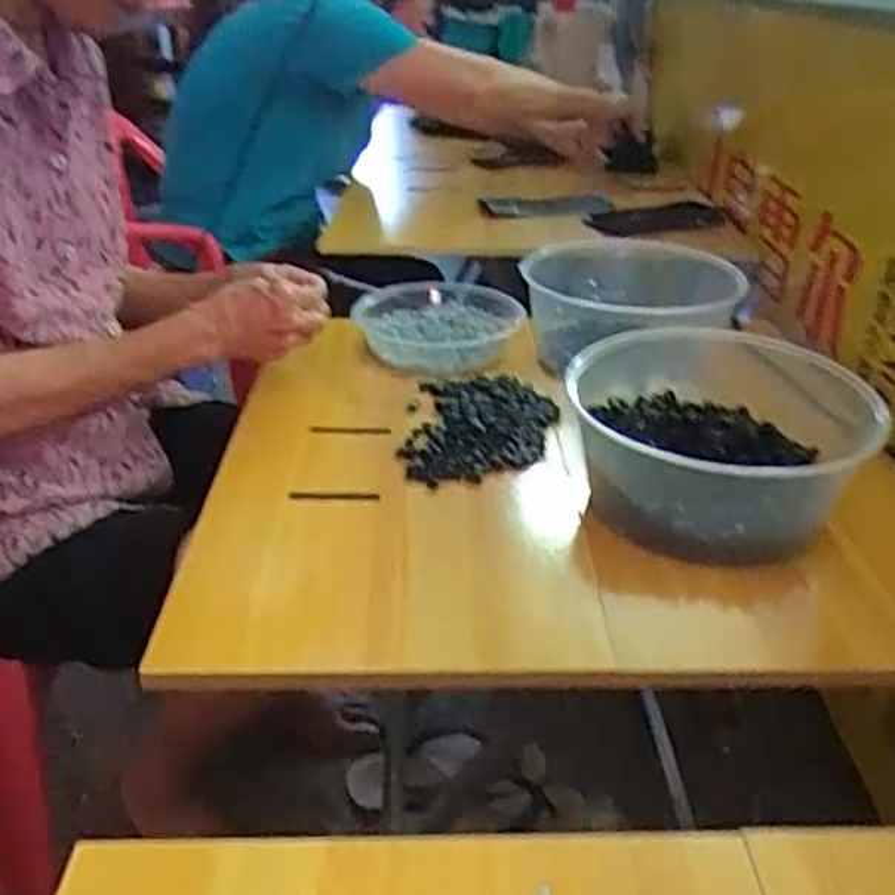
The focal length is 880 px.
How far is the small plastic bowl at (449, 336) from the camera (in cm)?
101.8
